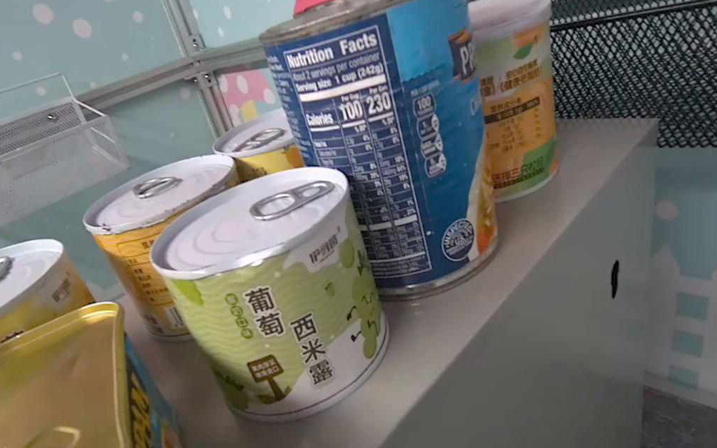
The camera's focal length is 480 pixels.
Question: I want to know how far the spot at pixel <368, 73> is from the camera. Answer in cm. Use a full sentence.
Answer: The estimated depth of the spot at pixel <368, 73> from the camera is 17.1 cm.

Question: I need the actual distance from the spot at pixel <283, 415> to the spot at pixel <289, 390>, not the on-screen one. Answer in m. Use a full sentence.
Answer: The Euclidean distance from the spot at pixel <283, 415> to the spot at pixel <289, 390> measures 0.011 m.

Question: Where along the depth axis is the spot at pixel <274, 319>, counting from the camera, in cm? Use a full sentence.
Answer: The distance from the camera to the spot at pixel <274, 319> is 15.1 cm.

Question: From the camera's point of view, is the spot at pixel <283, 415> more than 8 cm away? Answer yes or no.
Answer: Yes

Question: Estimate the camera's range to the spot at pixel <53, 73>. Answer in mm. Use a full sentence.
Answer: The estimated depth of the spot at pixel <53, 73> from the camera is 812 mm.

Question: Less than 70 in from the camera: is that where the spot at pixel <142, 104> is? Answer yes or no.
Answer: Yes

